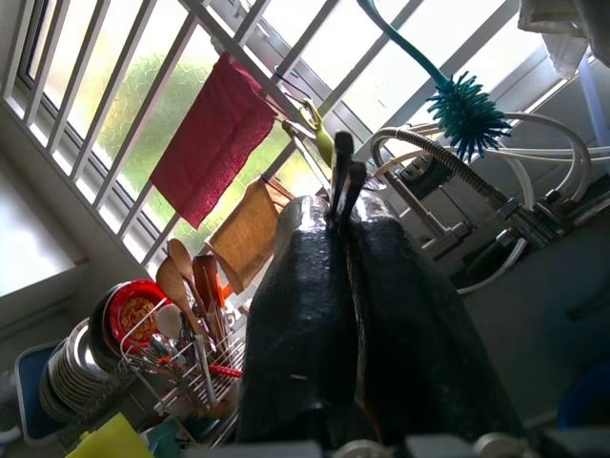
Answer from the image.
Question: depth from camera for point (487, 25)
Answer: 60.4 centimetres

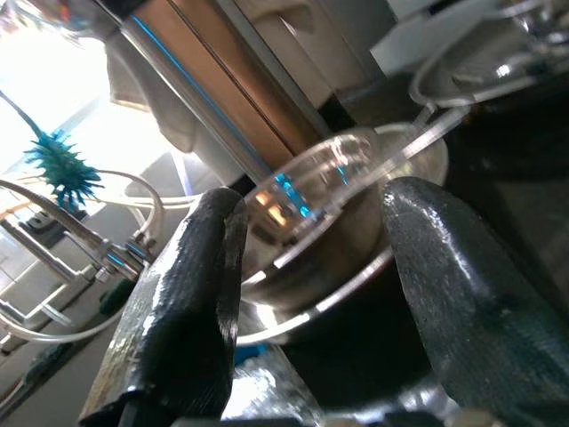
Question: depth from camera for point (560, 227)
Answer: 14.3 centimetres

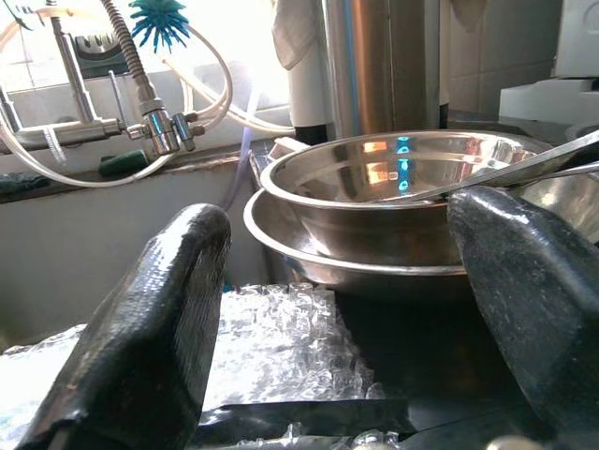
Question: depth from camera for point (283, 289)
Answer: 15.4 centimetres

